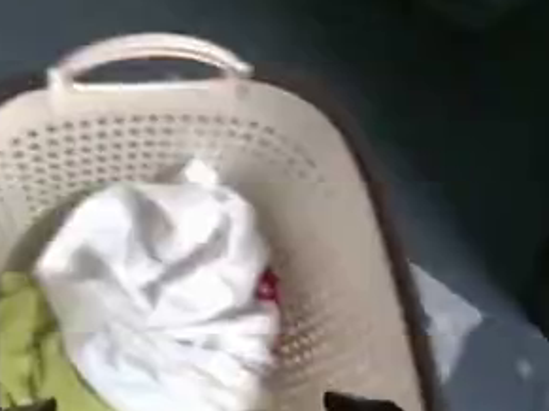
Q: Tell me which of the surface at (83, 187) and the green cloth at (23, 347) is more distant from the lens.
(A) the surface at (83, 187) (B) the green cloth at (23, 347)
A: (A)
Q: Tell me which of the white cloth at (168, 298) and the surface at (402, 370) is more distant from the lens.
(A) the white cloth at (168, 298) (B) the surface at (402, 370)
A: (A)
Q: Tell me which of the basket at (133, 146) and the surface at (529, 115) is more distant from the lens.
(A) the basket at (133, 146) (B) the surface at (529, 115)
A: (B)
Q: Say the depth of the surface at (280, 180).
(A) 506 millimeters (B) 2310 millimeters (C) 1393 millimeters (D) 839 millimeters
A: (A)
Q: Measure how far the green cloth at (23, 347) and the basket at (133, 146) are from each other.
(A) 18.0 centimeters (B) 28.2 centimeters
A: (A)
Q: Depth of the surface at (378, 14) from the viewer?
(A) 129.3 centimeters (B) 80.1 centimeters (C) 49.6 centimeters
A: (B)
